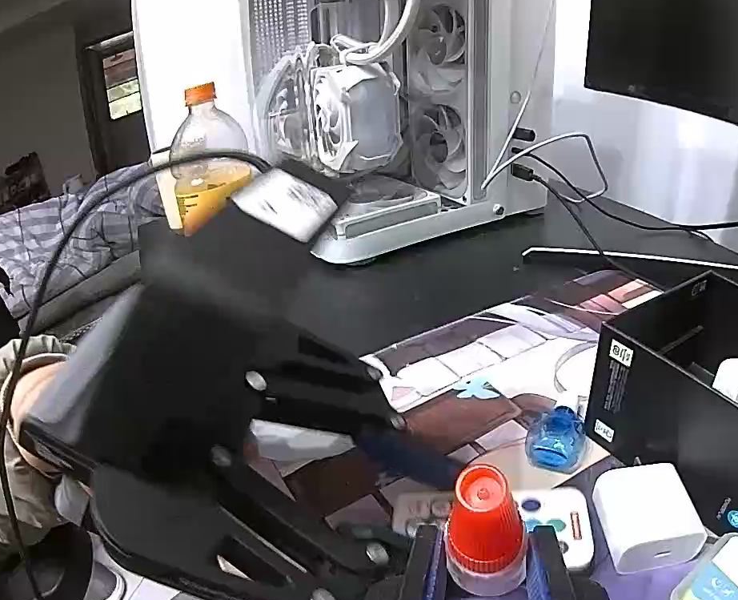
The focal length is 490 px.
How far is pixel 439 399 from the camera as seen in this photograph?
0.289 meters

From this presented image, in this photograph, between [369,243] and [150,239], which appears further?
[150,239]

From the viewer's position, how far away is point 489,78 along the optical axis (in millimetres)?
456

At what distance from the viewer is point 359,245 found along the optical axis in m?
0.470

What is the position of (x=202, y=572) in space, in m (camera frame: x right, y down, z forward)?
(-0.051, 0.071, 0.117)

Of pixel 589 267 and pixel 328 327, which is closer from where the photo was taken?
pixel 328 327

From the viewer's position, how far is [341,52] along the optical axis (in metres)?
0.469

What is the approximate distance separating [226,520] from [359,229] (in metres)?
0.388

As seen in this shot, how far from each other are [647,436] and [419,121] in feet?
1.527

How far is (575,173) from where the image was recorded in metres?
0.851

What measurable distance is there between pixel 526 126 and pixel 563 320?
0.255 metres

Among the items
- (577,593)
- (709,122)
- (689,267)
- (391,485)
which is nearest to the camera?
(577,593)

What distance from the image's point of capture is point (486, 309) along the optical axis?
0.377 meters

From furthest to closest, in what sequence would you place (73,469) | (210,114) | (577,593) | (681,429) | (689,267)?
(210,114) > (689,267) > (681,429) > (73,469) > (577,593)

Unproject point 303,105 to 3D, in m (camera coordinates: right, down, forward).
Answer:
(-0.084, -0.227, 0.537)

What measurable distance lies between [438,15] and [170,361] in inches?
19.93

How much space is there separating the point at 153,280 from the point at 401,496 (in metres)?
0.181

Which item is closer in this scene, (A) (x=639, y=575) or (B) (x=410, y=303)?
(A) (x=639, y=575)

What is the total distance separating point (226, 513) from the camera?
13.5 cm

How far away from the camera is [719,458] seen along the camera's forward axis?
0.162m

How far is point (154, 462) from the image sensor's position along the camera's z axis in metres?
0.125

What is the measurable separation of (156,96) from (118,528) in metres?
1.100

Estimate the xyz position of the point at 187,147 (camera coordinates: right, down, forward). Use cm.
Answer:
(-17.5, -14.9, 42.9)
